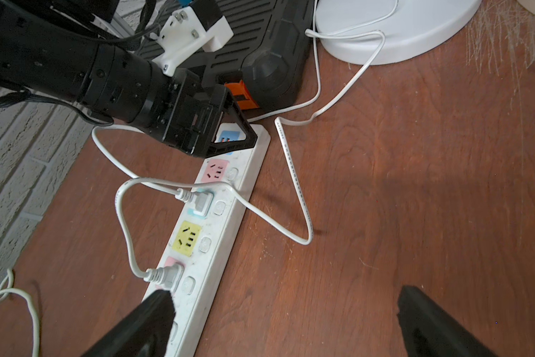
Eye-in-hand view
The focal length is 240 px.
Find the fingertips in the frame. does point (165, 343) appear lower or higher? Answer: Lower
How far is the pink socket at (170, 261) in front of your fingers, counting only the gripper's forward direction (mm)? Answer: 137mm
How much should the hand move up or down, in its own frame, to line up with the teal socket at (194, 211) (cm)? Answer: Down 8.4cm
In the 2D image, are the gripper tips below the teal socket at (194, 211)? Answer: Yes
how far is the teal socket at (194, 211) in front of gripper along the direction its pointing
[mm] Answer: 171mm
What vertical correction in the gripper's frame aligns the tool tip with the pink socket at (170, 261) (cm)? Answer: Down 12.4cm
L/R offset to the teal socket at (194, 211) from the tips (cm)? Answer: Left 11.5cm
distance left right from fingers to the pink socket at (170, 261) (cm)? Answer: Left 13.7cm
